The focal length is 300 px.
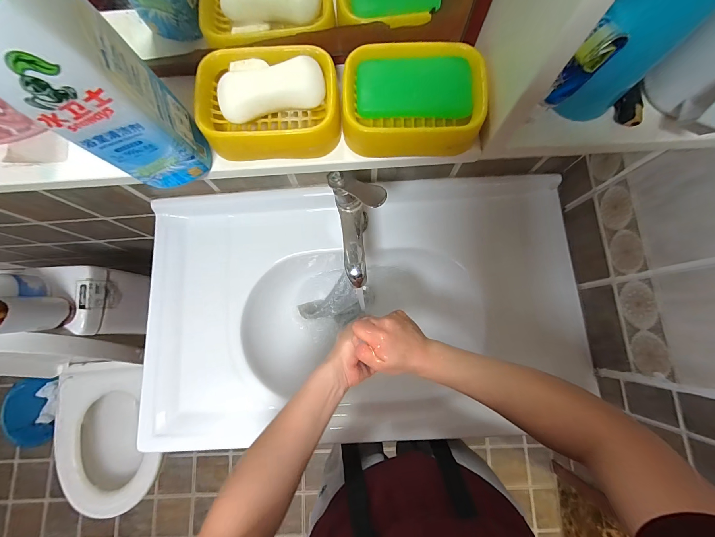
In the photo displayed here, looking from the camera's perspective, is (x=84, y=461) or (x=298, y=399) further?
(x=84, y=461)

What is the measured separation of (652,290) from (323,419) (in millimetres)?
482

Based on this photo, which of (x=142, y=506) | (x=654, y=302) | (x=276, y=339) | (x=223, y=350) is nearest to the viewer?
(x=654, y=302)

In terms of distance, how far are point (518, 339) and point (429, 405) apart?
0.693 ft

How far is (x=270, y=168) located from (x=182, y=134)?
8.6 centimetres

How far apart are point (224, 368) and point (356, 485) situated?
30.9cm

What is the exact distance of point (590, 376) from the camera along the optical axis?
0.525 metres

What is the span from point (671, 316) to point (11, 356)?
1386mm

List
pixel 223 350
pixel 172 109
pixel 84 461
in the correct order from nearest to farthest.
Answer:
pixel 172 109, pixel 223 350, pixel 84 461

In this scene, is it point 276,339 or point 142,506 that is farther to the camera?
point 142,506

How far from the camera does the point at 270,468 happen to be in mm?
323

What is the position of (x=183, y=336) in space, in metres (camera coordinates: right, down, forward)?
(-0.331, 0.130, 0.573)

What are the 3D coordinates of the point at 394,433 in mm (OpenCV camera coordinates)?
(69, 306, 560)

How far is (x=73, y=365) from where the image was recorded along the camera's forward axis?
924 millimetres

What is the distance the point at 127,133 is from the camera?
210 mm

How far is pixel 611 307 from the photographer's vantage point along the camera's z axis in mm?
490

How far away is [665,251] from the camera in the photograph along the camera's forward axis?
0.397 metres

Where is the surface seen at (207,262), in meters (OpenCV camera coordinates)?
(-0.302, -0.012, 0.607)

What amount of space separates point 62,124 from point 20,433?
61.24 inches

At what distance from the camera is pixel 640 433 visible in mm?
285

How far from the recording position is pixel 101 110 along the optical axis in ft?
0.605

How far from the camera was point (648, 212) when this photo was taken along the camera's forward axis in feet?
1.369

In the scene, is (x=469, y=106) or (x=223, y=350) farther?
(x=223, y=350)
